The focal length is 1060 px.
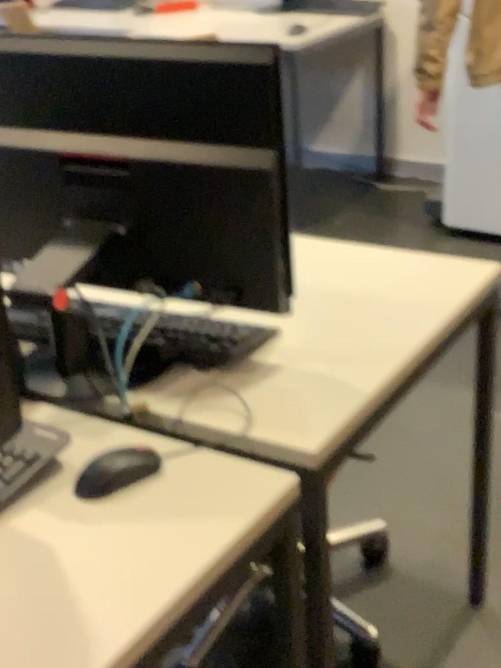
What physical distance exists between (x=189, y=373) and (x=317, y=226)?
2848mm

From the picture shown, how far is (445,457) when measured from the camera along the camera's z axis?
2.63 m

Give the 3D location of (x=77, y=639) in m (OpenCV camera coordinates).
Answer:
(-0.17, 0.30, 1.04)

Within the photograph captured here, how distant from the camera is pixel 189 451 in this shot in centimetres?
135

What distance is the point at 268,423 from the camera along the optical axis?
139cm

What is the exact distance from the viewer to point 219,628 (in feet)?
6.52

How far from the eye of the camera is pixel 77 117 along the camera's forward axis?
1552 mm

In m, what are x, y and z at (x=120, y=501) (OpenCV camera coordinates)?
(-0.15, 0.20, 1.25)

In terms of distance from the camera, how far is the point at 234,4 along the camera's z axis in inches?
177

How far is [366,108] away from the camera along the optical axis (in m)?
4.76

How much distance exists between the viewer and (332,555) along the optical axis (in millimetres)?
2266

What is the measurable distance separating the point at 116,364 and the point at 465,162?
2.63m

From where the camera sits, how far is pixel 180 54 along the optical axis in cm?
142

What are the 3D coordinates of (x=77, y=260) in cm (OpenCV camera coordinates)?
(-25, -11, 154)
